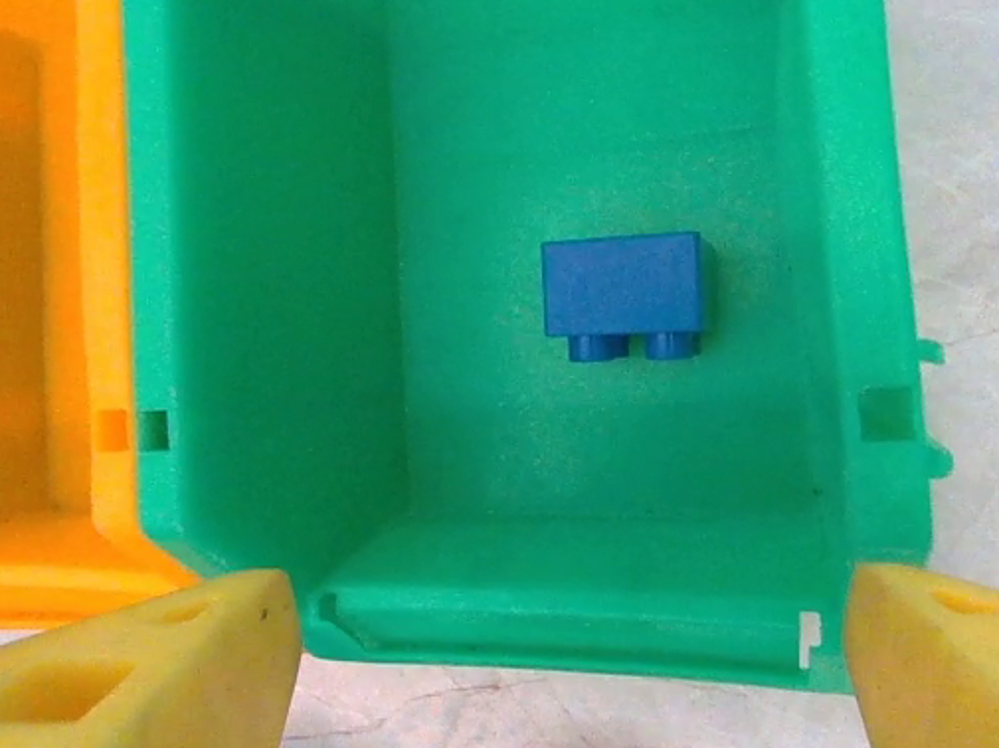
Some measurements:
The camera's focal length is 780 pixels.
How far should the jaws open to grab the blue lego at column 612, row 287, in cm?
3.1 cm.
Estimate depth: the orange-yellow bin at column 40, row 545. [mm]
195 mm.
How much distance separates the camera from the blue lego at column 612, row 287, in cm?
15.1 cm.
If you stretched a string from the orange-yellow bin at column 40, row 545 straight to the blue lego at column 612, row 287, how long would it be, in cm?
16.2 cm.
